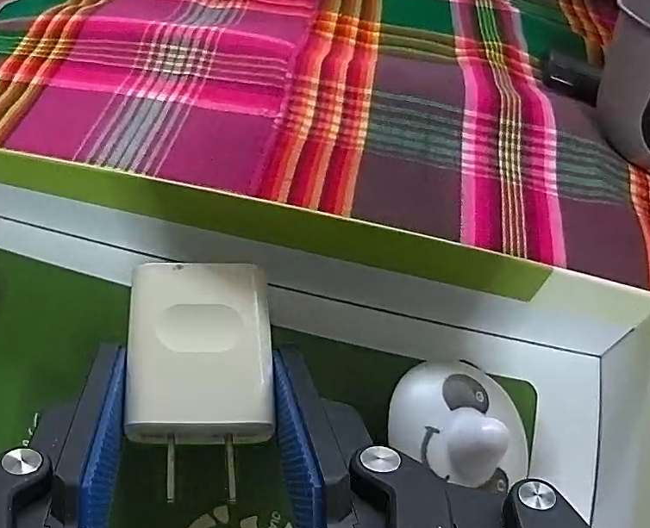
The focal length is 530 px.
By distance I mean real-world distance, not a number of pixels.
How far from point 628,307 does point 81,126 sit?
18.7cm

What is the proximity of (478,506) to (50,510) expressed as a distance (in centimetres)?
6.8

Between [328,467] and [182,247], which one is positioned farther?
[182,247]

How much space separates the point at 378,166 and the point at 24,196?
0.114 m

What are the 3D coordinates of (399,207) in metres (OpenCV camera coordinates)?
(0.024, -0.018, 0.170)

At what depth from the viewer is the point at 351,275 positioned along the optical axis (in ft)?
0.441

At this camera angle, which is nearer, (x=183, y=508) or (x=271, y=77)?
(x=183, y=508)

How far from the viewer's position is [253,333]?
115 mm

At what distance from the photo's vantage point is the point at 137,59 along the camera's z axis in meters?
0.194

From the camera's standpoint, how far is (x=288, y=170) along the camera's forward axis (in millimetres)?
173

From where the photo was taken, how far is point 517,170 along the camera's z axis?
185 millimetres

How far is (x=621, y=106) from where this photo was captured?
175 mm

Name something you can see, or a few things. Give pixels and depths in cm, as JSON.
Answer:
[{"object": "white charger", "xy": [198, 351], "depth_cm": 11.1}, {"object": "box", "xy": [629, 338], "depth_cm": 12.9}]

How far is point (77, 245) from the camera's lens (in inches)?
5.66

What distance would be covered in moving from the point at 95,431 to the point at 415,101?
0.525ft

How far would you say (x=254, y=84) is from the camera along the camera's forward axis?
0.192 m

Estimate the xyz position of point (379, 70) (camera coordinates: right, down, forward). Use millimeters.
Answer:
(24, -75, 200)

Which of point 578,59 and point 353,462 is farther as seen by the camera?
point 578,59
